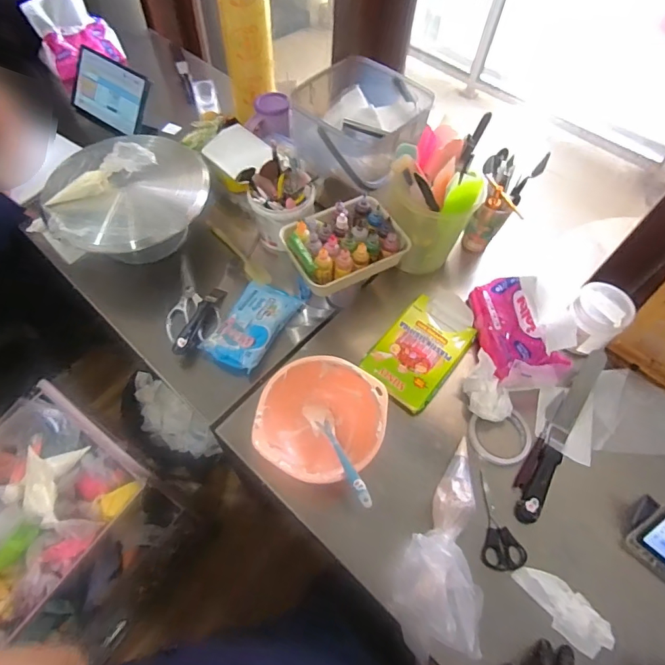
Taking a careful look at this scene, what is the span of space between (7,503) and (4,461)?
0.082 meters

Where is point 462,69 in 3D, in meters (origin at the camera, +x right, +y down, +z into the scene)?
(0.638, -1.298, 2.117)

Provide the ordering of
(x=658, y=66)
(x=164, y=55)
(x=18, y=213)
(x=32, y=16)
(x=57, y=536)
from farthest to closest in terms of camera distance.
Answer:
(x=658, y=66) > (x=164, y=55) > (x=32, y=16) > (x=18, y=213) > (x=57, y=536)

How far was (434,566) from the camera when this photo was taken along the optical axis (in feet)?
1.852

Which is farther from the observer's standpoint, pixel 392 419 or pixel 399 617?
pixel 392 419

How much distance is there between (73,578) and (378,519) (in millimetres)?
614

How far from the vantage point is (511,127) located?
86.83 inches

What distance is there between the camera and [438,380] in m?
0.759

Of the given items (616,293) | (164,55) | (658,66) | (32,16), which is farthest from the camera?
(658,66)

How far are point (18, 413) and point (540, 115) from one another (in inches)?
92.94

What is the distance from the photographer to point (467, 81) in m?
2.151

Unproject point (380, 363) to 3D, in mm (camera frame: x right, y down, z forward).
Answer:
(81, 49, 783)

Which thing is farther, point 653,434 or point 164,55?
point 164,55

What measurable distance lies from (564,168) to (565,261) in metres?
0.971

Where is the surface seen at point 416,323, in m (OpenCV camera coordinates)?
(0.150, -0.019, 0.812)

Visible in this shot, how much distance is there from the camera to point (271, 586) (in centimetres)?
121.6

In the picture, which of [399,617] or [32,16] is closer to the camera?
[399,617]

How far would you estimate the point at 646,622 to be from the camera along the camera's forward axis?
64.4 cm

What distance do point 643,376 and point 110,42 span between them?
4.745 feet

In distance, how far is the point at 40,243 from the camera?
875mm

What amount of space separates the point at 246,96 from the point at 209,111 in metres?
0.131

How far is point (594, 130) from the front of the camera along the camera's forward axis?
200.8cm

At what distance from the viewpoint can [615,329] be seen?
2.388ft
